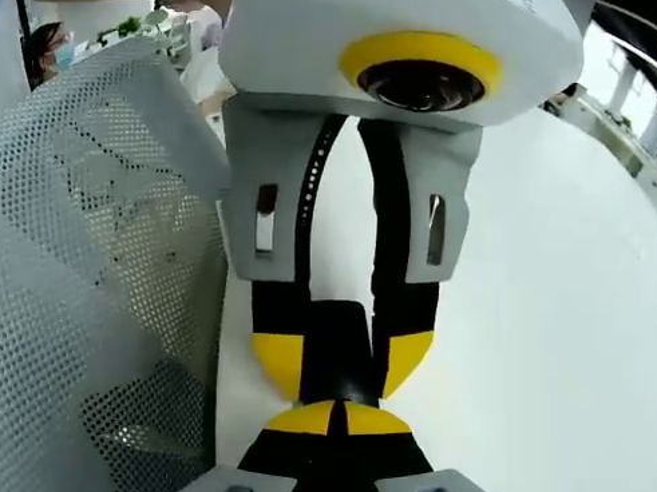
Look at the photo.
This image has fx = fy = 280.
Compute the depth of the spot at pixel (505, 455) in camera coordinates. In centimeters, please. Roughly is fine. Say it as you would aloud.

Eleven centimetres.

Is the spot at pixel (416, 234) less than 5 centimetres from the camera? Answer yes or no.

No.

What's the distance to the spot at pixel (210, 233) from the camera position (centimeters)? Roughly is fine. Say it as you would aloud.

Twenty centimetres.

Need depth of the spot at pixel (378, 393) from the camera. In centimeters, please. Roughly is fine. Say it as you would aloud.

Thirteen centimetres.

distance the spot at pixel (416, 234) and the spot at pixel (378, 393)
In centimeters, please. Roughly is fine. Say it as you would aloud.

Eight centimetres.

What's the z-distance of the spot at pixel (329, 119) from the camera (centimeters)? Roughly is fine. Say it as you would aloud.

Eight centimetres.

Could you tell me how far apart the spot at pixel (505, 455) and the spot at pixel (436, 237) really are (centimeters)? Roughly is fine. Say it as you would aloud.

Fourteen centimetres.

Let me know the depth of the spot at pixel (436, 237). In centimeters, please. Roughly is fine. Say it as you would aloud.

Ten centimetres.

